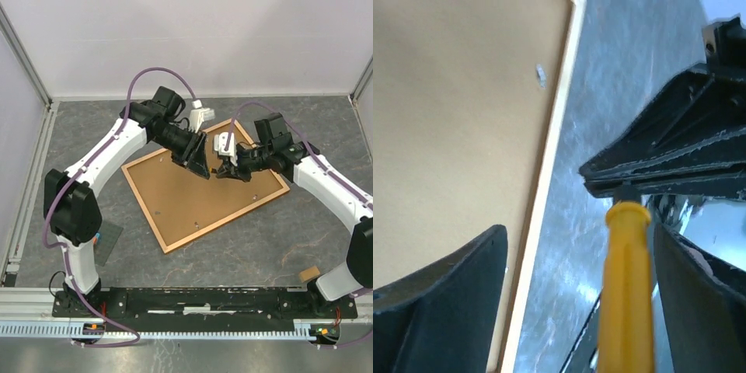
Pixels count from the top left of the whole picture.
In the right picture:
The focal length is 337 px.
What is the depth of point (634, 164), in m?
0.161
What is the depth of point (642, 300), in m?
0.111
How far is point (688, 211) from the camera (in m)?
0.635
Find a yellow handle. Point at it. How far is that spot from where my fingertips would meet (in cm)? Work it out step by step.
Where the fingertips would meet: pixel (579, 229), depth ≈ 14.9 cm
Yellow handle: pixel (625, 296), depth ≈ 11.1 cm
Ahead = object depth − fingertip depth = 11.1 − 14.9 = -3.8 cm
Right of the fingertips ≈ 1.6 cm
Down from the fingertips ≈ 1.7 cm
Total distance = √(ahead² + right² + down²) = √((-3.8)² + 1.6² + 1.7²) = 4.5 cm
